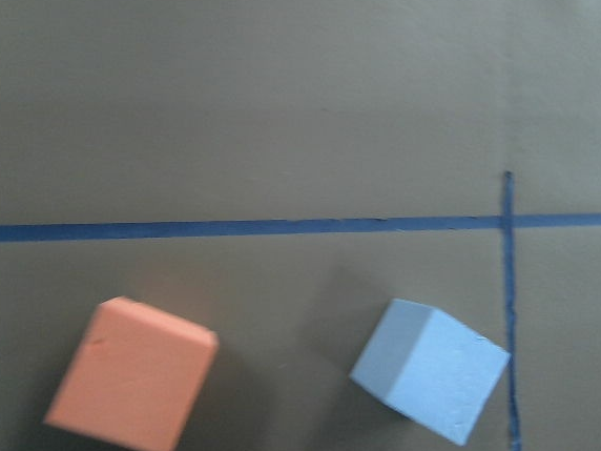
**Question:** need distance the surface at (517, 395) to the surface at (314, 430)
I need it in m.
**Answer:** around 0.156 m

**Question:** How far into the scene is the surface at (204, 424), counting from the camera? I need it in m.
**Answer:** around 0.310 m

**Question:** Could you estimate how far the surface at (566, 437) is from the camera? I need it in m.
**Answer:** around 0.367 m

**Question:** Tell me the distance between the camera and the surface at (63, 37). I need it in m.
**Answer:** around 0.306 m

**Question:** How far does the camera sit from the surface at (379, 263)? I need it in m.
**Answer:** around 0.343 m

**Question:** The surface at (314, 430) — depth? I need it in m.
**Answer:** around 0.326 m

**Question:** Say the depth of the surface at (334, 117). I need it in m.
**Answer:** around 0.342 m

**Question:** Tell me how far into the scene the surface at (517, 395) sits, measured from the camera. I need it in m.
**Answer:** around 0.360 m

